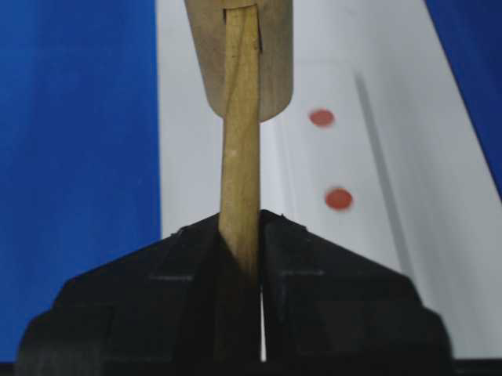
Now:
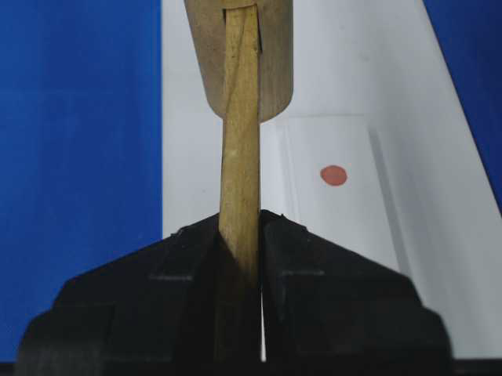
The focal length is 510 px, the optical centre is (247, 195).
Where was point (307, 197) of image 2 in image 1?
[295, 137]
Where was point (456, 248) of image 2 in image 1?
[439, 185]
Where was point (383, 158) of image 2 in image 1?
[370, 103]
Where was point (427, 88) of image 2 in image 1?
[414, 36]
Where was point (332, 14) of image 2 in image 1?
out of view
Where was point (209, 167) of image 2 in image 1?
[202, 111]
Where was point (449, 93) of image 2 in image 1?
[435, 41]
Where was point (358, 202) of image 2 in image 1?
[344, 141]
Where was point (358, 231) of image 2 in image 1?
[345, 167]
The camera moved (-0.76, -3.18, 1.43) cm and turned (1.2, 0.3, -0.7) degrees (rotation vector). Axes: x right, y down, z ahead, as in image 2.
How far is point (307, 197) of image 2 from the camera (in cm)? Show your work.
Match in image 1: (295, 137)
Lens distortion: small
Without the rotation = (295, 137) rotated by (-1.2, -0.3, 0.7) degrees = (293, 148)
Shift in y = 148 - 197 = -49 px
Pixels from centre = 148 - 195 = -47 px
Depth = (focal length * move down - pixels from centre * move ahead) / shift = (510 * (-3.18) - (-47) * 1.43) / (-49) = (-1621.8 - (-67.21)) / (-49) = -1554.59 / (-49) = 31.7 cm
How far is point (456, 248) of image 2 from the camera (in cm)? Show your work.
Match in image 1: (439, 185)
Lens distortion: small
Without the rotation = (439, 185) rotated by (-1.2, -0.3, 0.7) degrees = (436, 198)
Shift in y = 198 - 248 = -50 px
Pixels from centre = 198 - 195 = 3 px
Depth = (focal length * move down - pixels from centre * move ahead) / shift = (510 * (-3.18) - 3 * 1.43) / (-50) = (-1621.8 - 4.29) / (-50) = -1626.09 / (-50) = 32.5 cm
